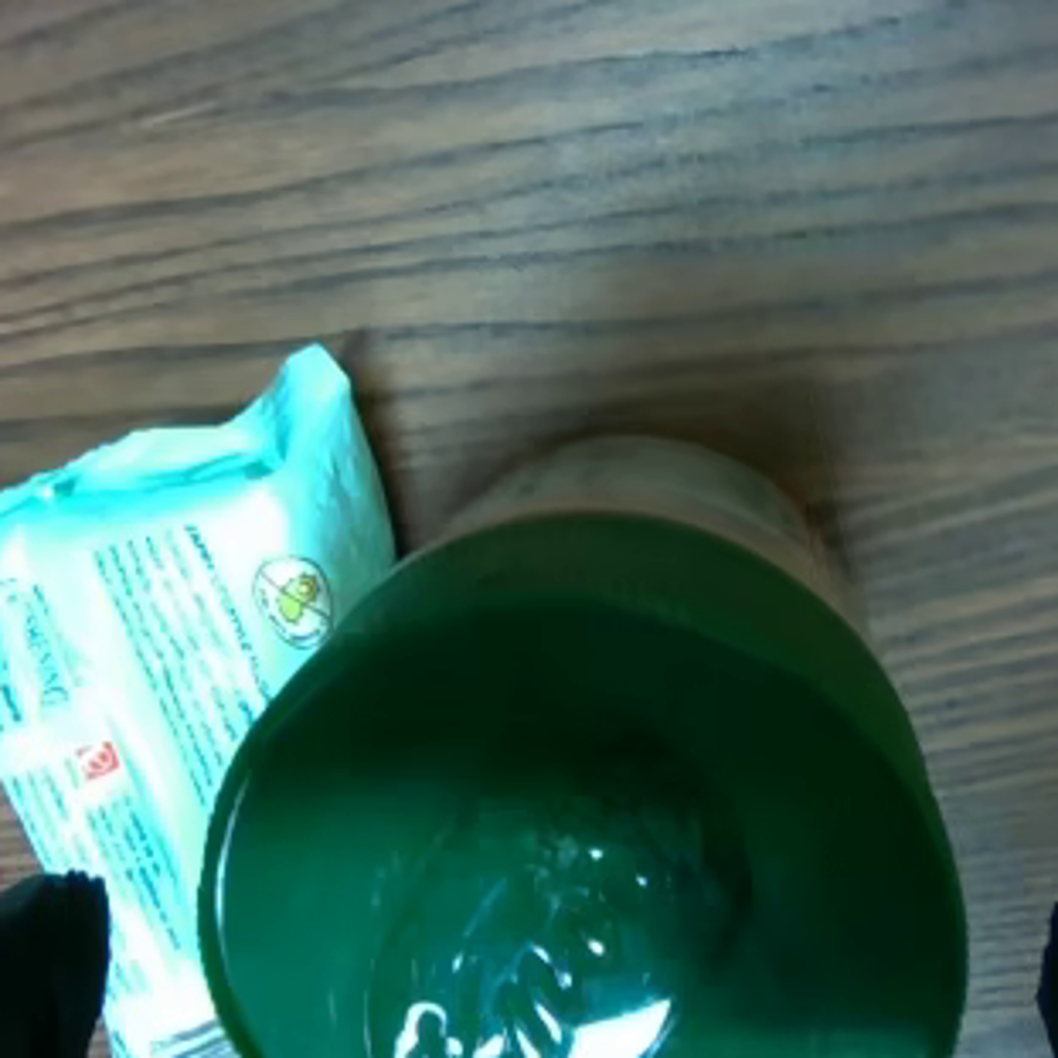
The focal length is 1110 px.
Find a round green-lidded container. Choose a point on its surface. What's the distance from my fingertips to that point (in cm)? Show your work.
Where the fingertips would meet: pixel (576, 938), depth: about 9.5 cm
Round green-lidded container: pixel (583, 923), depth: about 9.2 cm
Ahead = object depth - fingertip depth = 9.2 - 9.5 = -0.3 cm
Right of the fingertips: about 0.1 cm
Down from the fingertips: about -0.2 cm
Straight-line distance = sqrt(ahead^2 + right^2 + down^2) = sqrt((-0.3)^2 + 0.1^2 + (-0.2)^2) = 0.4 cm
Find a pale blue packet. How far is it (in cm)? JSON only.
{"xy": [130, 590], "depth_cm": 15.5}
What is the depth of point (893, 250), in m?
0.16
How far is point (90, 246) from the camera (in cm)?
17.1
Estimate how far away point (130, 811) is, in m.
0.17
